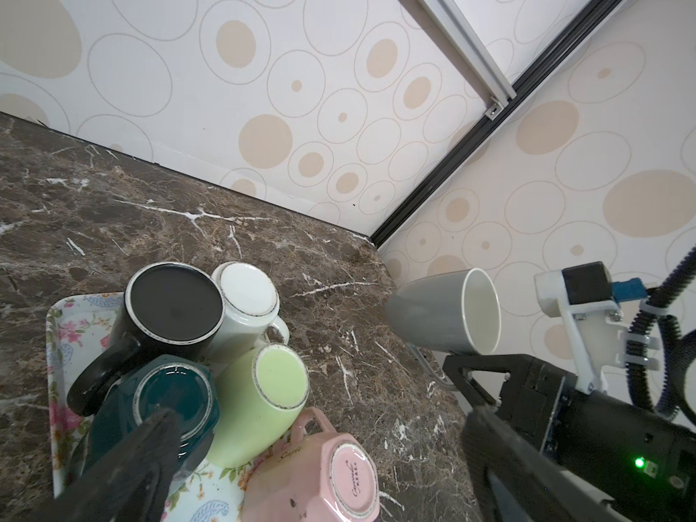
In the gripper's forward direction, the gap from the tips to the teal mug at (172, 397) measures 7 cm.
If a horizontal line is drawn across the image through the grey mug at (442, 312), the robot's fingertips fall below it.
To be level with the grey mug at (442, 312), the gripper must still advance 17 cm.
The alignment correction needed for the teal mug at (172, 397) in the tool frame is 9 cm to the left and 7 cm down.
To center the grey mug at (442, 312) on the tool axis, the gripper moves 12 cm to the right and 8 cm down.
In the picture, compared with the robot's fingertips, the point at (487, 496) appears lower.
